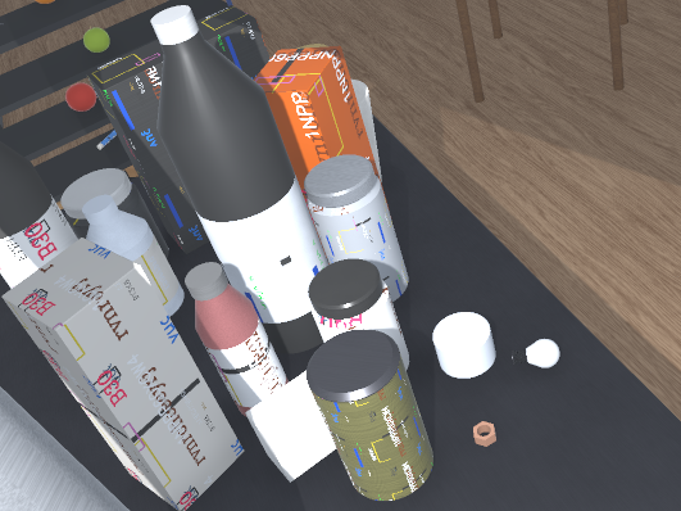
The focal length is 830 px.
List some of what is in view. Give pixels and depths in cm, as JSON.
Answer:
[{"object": "can", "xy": [371, 414], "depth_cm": 55.0}, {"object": "bottle", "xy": [239, 180], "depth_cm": 65.1}, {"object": "bulb", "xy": [539, 353], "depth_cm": 65.6}, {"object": "nut", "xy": [481, 429], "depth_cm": 63.6}]

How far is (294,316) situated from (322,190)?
11.6 cm

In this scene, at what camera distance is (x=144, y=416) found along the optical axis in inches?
23.84

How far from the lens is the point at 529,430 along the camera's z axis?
62.7 centimetres

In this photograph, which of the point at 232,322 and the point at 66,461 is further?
the point at 232,322

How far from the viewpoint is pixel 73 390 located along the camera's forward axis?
2.072ft

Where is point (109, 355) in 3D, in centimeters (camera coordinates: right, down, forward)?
(-15.5, 6.7, 57.0)

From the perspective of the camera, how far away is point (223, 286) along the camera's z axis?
2.122ft

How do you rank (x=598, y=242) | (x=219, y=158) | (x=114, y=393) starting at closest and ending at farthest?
(x=114, y=393) < (x=219, y=158) < (x=598, y=242)

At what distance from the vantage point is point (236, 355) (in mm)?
669

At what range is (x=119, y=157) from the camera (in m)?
2.318

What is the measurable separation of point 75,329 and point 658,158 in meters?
1.671

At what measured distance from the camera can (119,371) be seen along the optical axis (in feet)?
1.902

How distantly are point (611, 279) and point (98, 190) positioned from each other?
1124 millimetres

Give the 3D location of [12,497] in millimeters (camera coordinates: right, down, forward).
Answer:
(-113, 84, 295)

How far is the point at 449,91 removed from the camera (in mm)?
2422

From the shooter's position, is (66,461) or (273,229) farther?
(273,229)

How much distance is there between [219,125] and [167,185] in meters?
0.280
